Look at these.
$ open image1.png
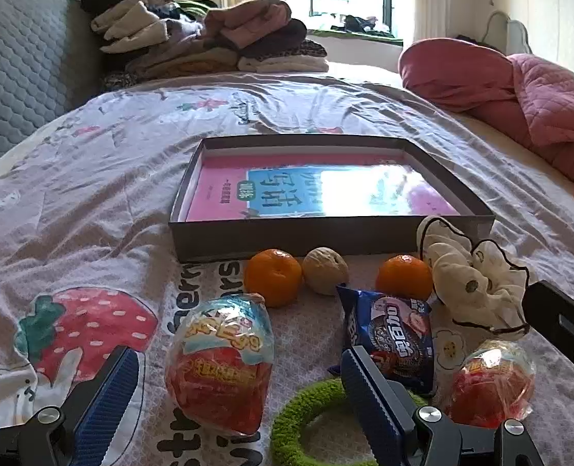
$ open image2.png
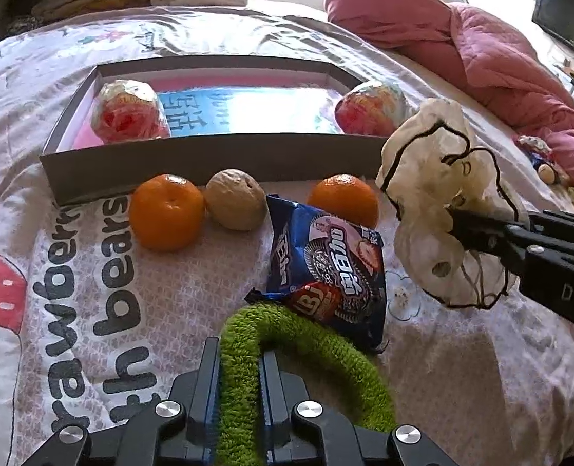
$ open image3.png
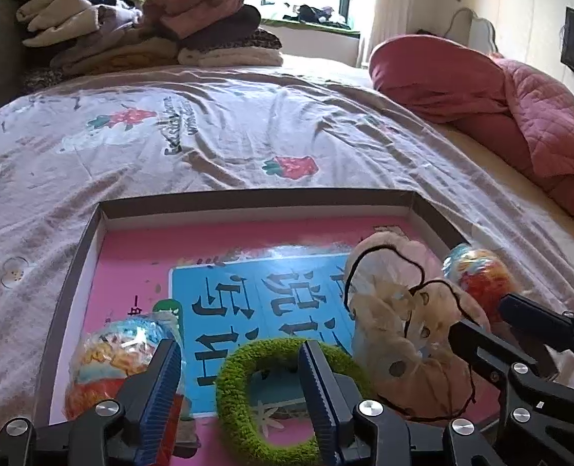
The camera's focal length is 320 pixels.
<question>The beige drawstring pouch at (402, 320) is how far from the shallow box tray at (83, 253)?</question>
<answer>They're about 21.0 cm apart.</answer>
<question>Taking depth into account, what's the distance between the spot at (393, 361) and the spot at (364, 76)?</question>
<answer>Around 120.4 cm, point to point.</answer>
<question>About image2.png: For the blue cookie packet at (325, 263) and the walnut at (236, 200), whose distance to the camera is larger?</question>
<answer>The walnut is farther.</answer>
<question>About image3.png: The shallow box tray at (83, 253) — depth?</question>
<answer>Its depth is about 18.7 cm.</answer>
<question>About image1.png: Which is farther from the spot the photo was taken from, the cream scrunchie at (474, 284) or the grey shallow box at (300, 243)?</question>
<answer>Farther: the grey shallow box</answer>
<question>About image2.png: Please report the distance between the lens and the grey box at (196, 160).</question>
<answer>Maybe 18.5 cm.</answer>
